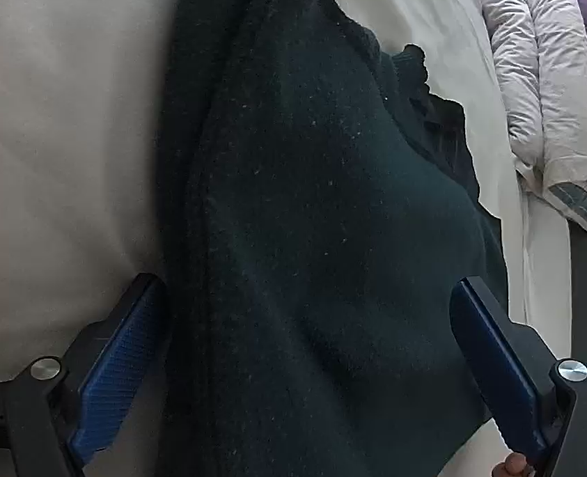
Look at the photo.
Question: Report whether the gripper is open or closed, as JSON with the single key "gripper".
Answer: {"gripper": "open"}

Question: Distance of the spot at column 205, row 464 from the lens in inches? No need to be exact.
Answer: 5 inches

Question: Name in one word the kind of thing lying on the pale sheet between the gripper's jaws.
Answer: Clothing

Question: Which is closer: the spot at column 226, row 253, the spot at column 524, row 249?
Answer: the spot at column 226, row 253

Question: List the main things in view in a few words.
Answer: Dark garment, pale sheet, puffy white bedding, gripper jaws

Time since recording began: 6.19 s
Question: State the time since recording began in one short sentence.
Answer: The time since recording began is 6.19 s.

